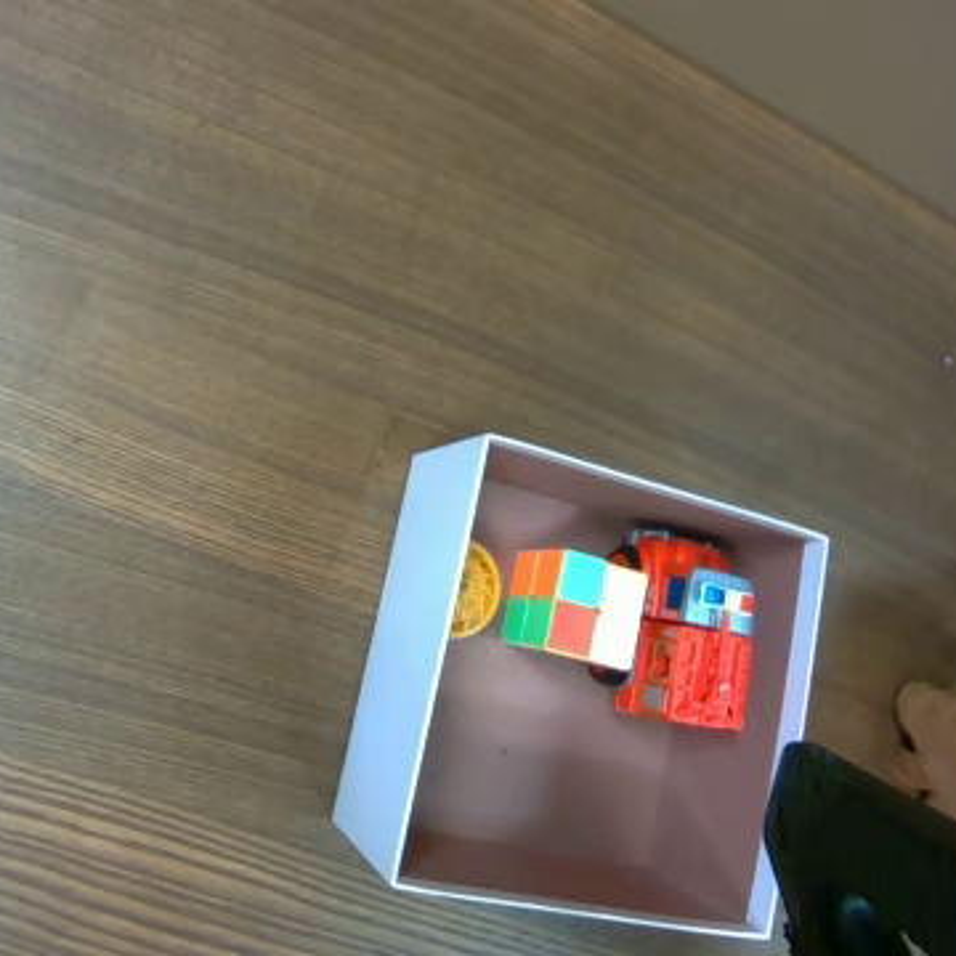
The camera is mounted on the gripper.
Left or right: which way must the jaws travel to line up with the multicoloured puzzle cube @ (580,596)? Right
How far in front of the end effector tip, along its axis, is the round yellow spoked toy @ (484,585)? Roughly is fine. Roughly 309 millimeters
The multicoloured puzzle cube @ (580,596): still ahead of the fingertips after they advance 200 millimeters in the direction they face? Write 1 for yes and 0 for no. 1
